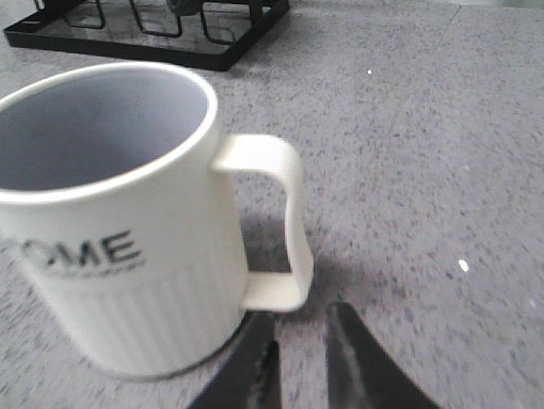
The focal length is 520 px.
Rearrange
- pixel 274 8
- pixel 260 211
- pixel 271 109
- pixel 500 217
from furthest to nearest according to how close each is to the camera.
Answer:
pixel 274 8 > pixel 271 109 > pixel 260 211 > pixel 500 217

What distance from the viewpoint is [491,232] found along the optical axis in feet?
0.762

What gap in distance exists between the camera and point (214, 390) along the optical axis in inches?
3.24

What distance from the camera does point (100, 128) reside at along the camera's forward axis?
0.201 m

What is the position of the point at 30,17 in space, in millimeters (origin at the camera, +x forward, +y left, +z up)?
(493, 219, 170)

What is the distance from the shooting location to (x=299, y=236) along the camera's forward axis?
18.0 cm

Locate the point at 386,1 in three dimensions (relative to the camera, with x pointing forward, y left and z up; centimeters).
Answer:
(46.8, -10.3, 18.3)

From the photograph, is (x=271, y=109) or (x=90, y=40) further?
(x=90, y=40)

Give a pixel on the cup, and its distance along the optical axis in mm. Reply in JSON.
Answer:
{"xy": [115, 216], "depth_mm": 144}

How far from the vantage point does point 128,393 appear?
7.72 inches

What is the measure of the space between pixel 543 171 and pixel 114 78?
208 millimetres

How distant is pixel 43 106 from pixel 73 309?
72 mm

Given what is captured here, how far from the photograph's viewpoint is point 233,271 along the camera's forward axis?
19.3cm

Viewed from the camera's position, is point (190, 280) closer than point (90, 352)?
Yes

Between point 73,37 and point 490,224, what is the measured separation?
0.377 metres

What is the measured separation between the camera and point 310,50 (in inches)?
16.04

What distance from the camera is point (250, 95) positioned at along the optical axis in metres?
0.363

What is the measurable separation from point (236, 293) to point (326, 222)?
0.236 ft
